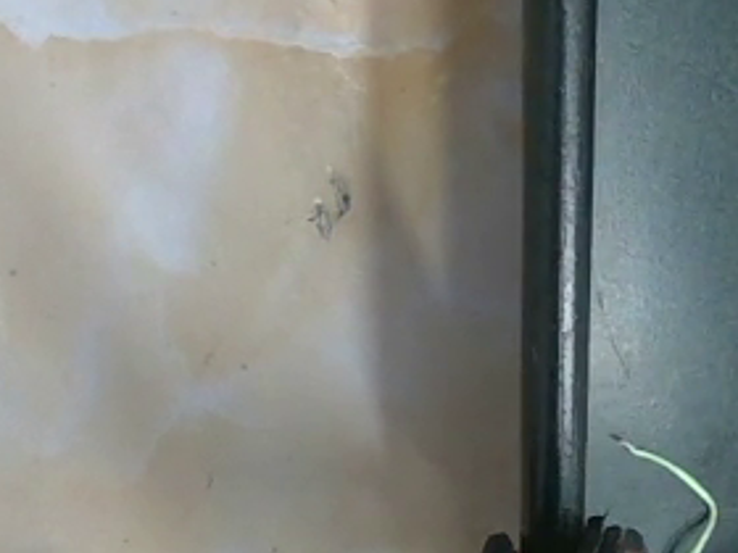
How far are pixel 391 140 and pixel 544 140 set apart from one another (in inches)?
0.71

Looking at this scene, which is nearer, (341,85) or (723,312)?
(341,85)

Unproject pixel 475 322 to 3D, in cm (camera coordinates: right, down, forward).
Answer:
(1.4, 0.6, 14.8)

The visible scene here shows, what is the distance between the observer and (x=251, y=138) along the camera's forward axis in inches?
5.28

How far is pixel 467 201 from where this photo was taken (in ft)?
0.471

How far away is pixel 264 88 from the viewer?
0.133 meters

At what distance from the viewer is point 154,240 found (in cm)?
13.4

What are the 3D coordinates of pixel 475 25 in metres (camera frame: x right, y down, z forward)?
(0.013, -0.029, 0.139)

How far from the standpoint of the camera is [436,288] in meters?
0.145

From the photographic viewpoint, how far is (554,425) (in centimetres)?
13.3

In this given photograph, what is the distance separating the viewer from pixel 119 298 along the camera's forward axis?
0.134 m

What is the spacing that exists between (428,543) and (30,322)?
0.191ft

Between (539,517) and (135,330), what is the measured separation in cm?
5.1

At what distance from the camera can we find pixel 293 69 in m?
0.134

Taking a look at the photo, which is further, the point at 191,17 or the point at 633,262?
the point at 633,262

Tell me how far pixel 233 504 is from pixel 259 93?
0.050 m

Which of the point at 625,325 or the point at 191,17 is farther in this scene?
the point at 625,325

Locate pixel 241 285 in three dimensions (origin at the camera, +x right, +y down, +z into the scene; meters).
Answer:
(-0.014, 0.001, 0.138)

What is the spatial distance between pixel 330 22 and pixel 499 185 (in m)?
0.028

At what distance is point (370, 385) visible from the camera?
0.145 m
